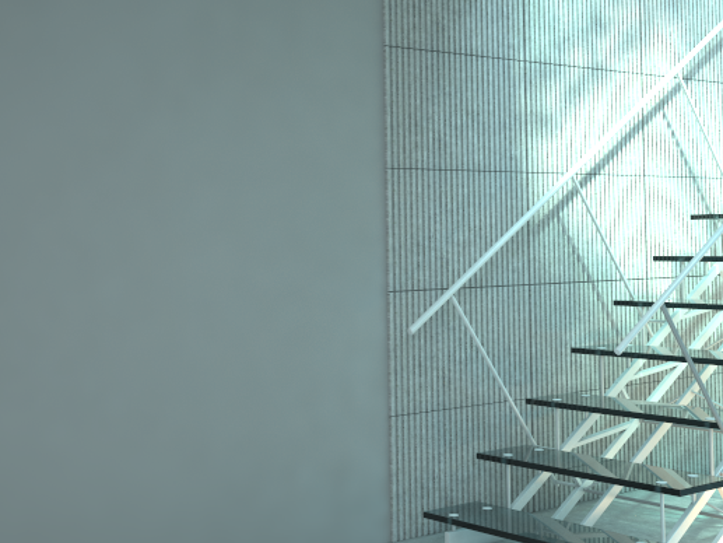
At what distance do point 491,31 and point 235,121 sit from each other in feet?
3.69

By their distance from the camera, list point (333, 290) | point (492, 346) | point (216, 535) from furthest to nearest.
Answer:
point (492, 346)
point (333, 290)
point (216, 535)

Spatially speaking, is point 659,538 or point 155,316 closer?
point 155,316

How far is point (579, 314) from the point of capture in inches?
182

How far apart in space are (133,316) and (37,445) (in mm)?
431

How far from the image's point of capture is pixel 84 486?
11.2 ft

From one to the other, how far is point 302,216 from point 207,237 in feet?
1.14

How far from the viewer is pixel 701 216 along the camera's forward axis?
4.82 metres

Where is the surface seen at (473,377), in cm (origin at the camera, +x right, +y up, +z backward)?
(38, -36, -429)

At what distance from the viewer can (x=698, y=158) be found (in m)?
5.06

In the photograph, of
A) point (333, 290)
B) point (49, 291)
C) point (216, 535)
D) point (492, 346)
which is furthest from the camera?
point (492, 346)

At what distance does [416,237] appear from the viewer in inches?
162

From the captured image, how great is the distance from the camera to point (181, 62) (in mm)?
3585

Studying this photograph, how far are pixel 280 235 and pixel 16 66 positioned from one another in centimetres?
96

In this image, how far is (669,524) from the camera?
14.0ft

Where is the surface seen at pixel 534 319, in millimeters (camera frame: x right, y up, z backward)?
(626, -172, -4484)

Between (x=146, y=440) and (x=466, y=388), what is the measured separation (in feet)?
3.99

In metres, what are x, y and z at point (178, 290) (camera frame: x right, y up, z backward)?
(-0.53, -0.05, -3.59)

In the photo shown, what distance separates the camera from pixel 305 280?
3869 mm

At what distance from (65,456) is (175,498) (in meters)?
0.37

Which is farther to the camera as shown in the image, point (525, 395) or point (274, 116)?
point (525, 395)

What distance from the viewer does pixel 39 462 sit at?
3.35 metres
